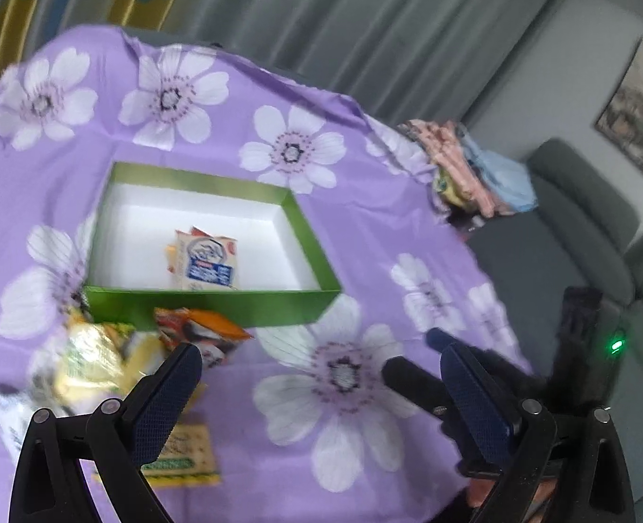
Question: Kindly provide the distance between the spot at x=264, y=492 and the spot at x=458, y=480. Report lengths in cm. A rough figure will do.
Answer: 27 centimeters

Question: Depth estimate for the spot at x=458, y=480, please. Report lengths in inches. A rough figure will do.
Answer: 11 inches

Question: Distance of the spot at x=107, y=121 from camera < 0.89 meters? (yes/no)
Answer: yes

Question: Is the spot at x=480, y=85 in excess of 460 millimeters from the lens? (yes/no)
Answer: yes

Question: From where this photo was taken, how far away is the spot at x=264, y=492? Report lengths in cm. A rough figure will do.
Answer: 19 centimeters

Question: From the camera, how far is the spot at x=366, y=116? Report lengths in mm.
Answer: 617 millimeters

